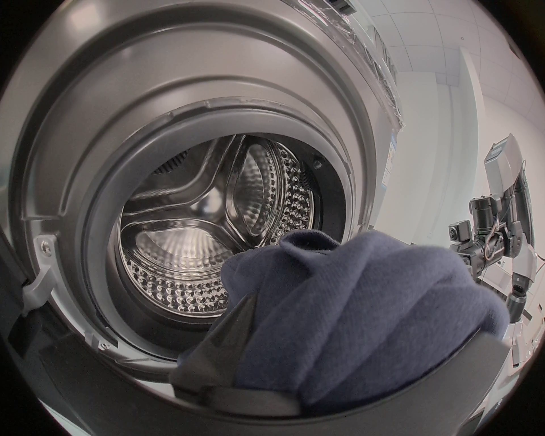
quick q: point 266,189 under 1000 mm from the cam?
yes
Report the depth difference of point 199,251 with respect to point 169,234. Use millimeters. Answer in a sentence.
From the viewpoint, point 199,251 is farther than point 169,234 by approximately 60 mm.
Who's closer to the camera, point 154,182 or point 159,322? Answer in a sentence.
Between point 154,182 and point 159,322, the lens is nearest to point 159,322.
How far is point 353,129 from me, looking through this camera (millimeters)? Answer in a sentence.
The scene depth at point 353,129 is 144 mm.
